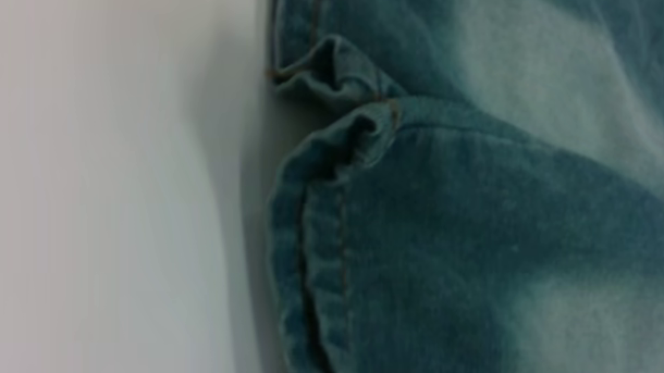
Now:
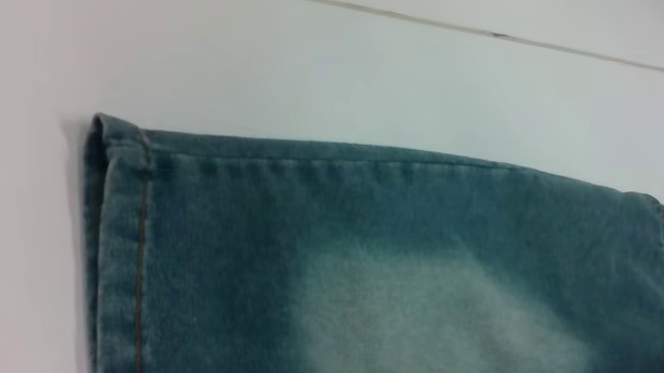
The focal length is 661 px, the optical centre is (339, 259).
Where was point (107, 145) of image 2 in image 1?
out of view
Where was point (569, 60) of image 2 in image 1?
out of view
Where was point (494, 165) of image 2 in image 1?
out of view
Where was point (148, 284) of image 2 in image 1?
out of view
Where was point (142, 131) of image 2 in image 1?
out of view
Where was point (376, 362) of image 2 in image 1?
[514, 89]
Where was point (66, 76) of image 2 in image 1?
out of view
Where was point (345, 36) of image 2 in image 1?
out of view
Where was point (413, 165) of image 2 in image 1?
out of view
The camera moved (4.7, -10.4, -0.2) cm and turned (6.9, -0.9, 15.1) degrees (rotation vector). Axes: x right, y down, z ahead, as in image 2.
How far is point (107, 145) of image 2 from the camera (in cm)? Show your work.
Match in image 1: out of view, so can't triangulate
Depth by eye: about 26.8 cm
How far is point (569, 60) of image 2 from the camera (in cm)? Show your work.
Match in image 1: out of view, so can't triangulate
Depth by eye: about 54.3 cm
